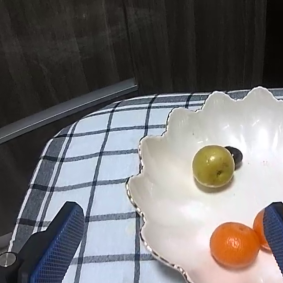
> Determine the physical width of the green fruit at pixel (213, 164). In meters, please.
I'd put it at 0.047 meters.
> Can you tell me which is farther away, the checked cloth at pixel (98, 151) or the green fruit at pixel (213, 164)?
The checked cloth, by depth.
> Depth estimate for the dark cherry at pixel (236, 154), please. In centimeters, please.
Close to 32.4 centimeters.
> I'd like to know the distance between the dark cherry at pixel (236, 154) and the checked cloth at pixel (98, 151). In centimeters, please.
About 19.4 centimeters.
